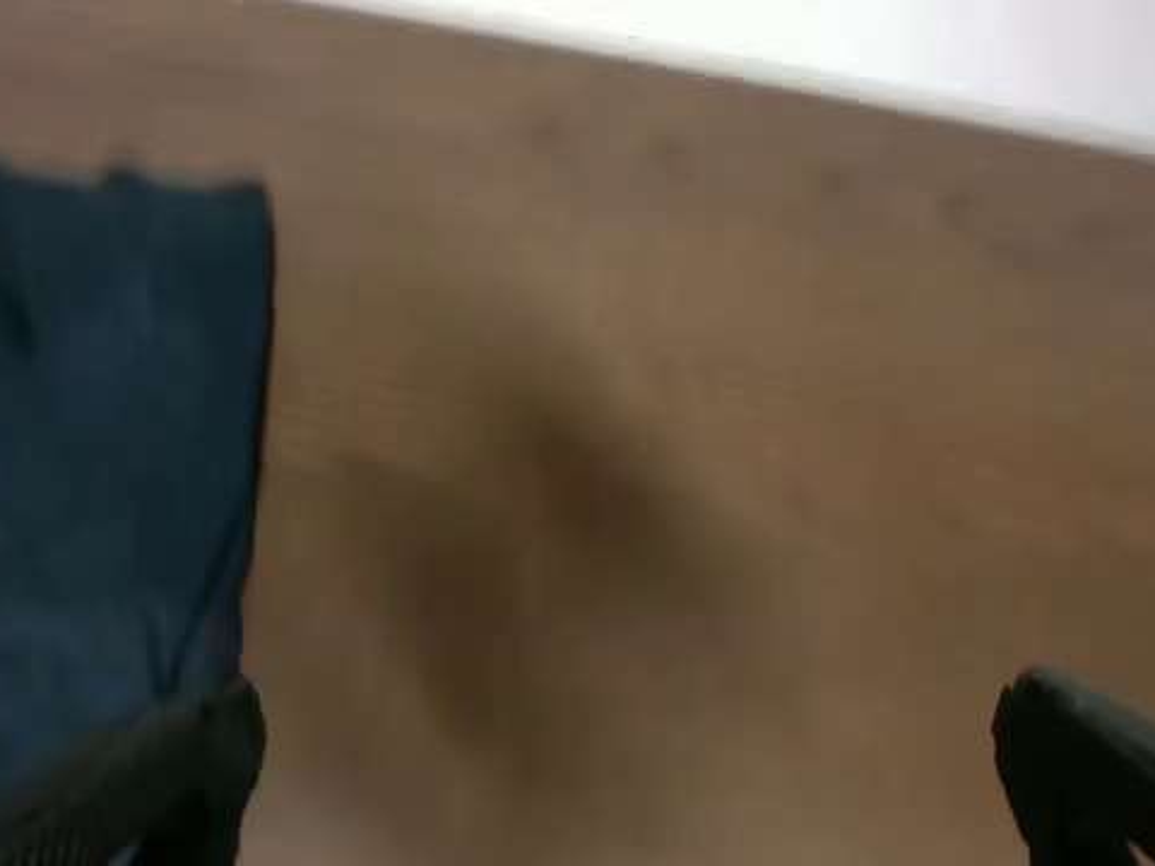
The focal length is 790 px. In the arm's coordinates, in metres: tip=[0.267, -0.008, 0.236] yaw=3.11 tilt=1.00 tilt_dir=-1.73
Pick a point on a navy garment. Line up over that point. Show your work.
Navy garment: at (25, 434)
Going straight down, the gripper lands at: (510, 833)
Gap right in the image ≈ -0.224 m
Gap up in the image ≈ 0.151 m
Image right, in the arm's axes = (cos(yaw), sin(yaw)) = (cos(3.11), sin(3.11)) = (-1.000, 0.032)
Image up, in the arm's axes = (-sin(yaw), cos(yaw)) = (-0.032, -1.000)
Move = gap right × image right + gap up × image up = -0.224 × (-1.000, 0.032) + 0.151 × (-0.032, -1.000) = (0.219, -0.158) m
Goal = tip + move = (0.267, -0.008) + (0.219, -0.158) = (0.486, -0.166) m
Length of the move = √(0.219² + (-0.158)²) = 0.270 m
Lined up to begin with (within 0.02 m)? 0.270 ≥ 0.02, so no
